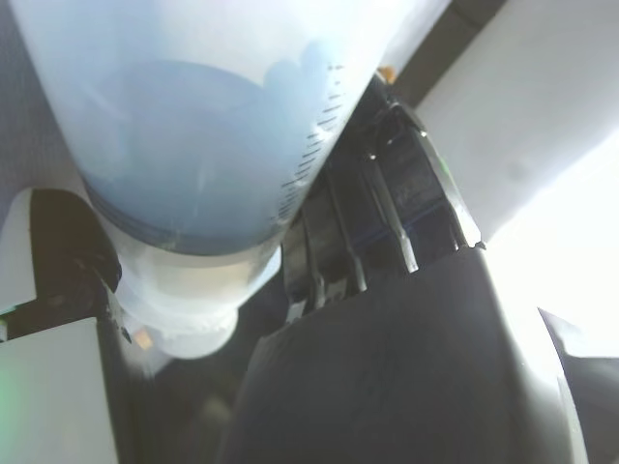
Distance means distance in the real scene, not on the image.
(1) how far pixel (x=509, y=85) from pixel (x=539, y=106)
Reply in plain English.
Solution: 55 millimetres
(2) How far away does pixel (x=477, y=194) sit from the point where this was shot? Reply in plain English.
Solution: 575 millimetres, roughly.
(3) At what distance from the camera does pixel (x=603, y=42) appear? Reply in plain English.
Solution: About 400 millimetres from the camera.
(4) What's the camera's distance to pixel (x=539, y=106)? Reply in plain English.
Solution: Roughly 470 millimetres from the viewpoint.
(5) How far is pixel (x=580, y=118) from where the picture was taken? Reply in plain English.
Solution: Close to 460 millimetres.
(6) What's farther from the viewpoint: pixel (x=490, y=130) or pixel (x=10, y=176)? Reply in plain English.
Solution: That's pixel (x=490, y=130).
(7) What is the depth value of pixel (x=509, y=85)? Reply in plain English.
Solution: About 470 millimetres from the camera.
